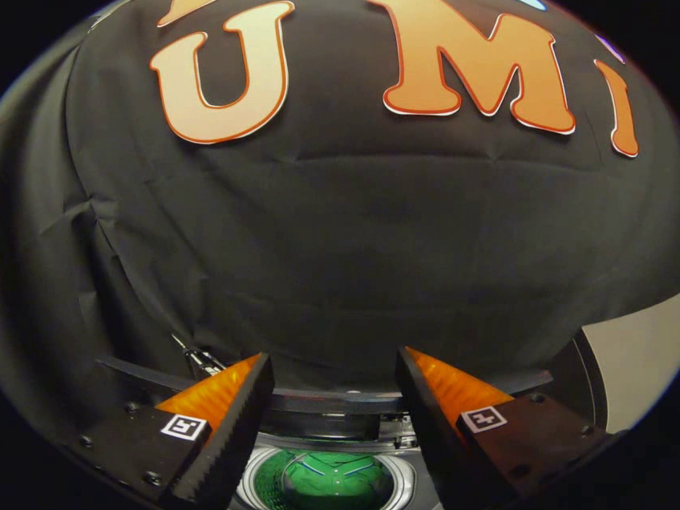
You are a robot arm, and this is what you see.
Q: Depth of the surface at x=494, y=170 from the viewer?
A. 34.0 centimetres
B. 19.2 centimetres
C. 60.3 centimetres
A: A
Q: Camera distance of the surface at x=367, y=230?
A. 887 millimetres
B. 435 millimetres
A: B
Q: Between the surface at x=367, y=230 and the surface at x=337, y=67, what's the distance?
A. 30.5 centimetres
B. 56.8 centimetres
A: A
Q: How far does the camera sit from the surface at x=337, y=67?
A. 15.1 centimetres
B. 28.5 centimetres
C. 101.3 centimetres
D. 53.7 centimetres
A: B
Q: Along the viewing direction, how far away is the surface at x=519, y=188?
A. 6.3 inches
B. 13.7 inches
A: B
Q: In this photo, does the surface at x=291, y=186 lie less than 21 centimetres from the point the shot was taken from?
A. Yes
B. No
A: B
